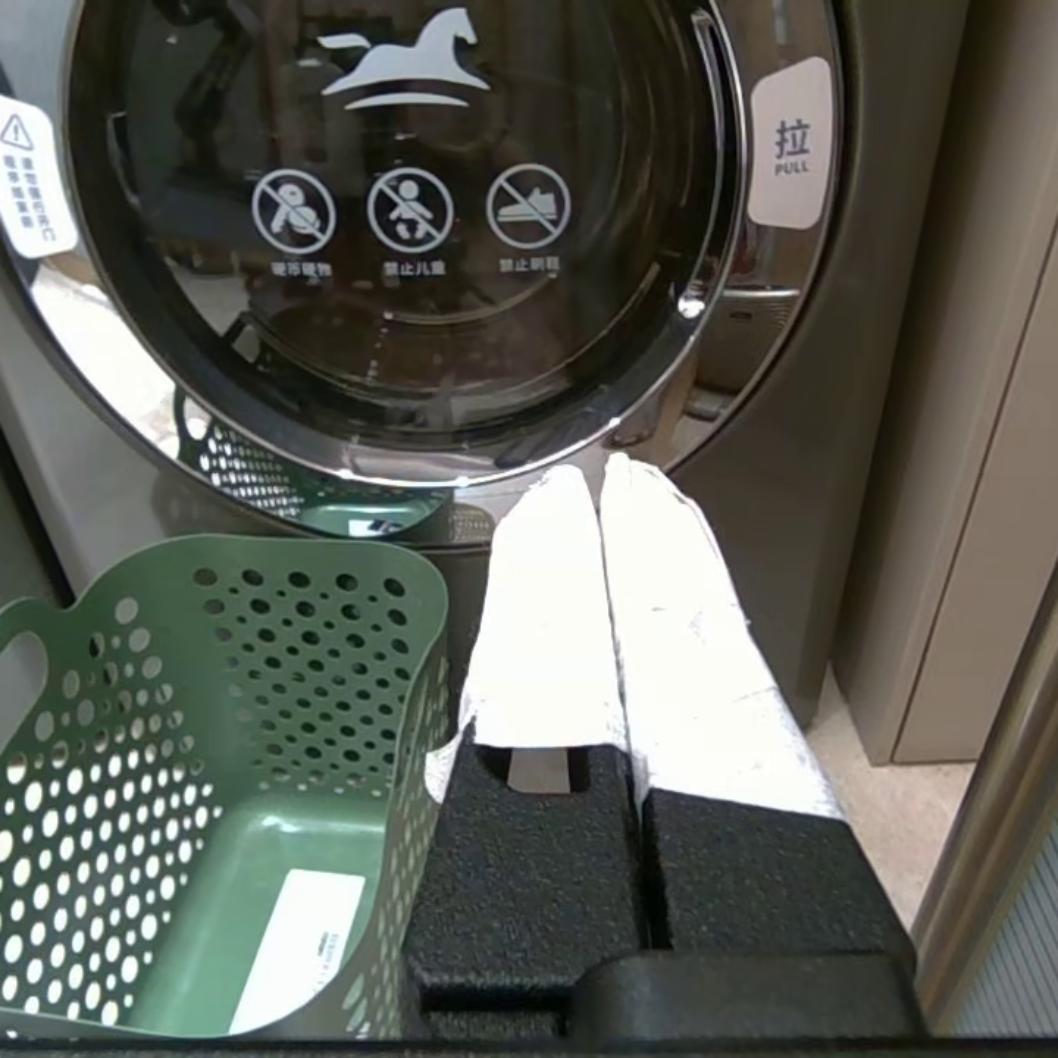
[request] How much distance separates the camera from the white label @ [15, 127]? Measure in cm. Reply in plain English.
[reply] That's 56.8 cm.
[request] How much distance separates the camera from the laundry basket @ [152, 879]? Measure in cm. Reply in plain English.
[reply] That's 78.3 cm.
[request] How much distance separates the camera from the paper label @ [791, 100]? Measure in cm. Reply in plain English.
[reply] That's 56.1 cm.
